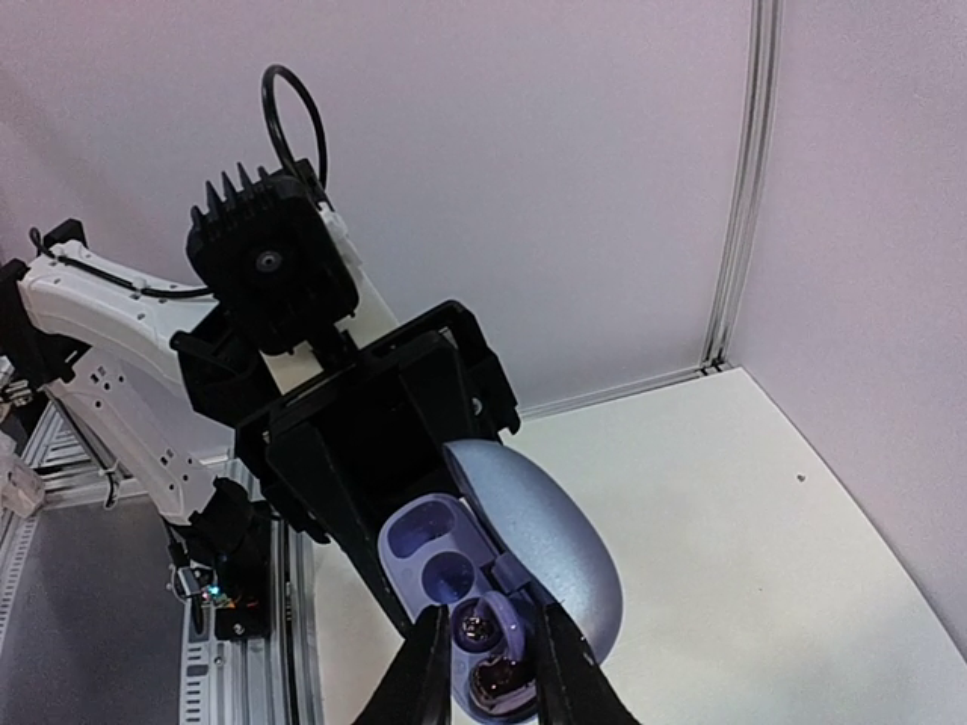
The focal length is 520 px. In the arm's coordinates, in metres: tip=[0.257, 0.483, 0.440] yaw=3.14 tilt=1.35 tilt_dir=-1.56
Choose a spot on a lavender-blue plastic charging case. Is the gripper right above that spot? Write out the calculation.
Lavender-blue plastic charging case: pixel (438, 550)
Where the gripper would land: (493, 634)
Offset right in the image ≈ -0.012 m
Offset up in the image ≈ 0.023 m
Image right, in the arm's axes = (cos(yaw), sin(yaw)) = (cos(3.14), sin(3.14)) = (-1.000, 0.002)
Image up, in the arm's axes = (-sin(yaw), cos(yaw)) = (-0.002, -1.000)
Move = offset right × image right + offset up × image up = -0.012 × (-1.000, 0.002) + 0.023 × (-0.002, -1.000) = (0.012, -0.023) m
New position = tip + move = (0.257, 0.483) + (0.012, -0.023) = (0.269, 0.460) m
Length of the move = √(0.012² + (-0.023)²) = 0.026 m
Lined up (within 0.02 m)? 0.026 ≥ 0.02, so no
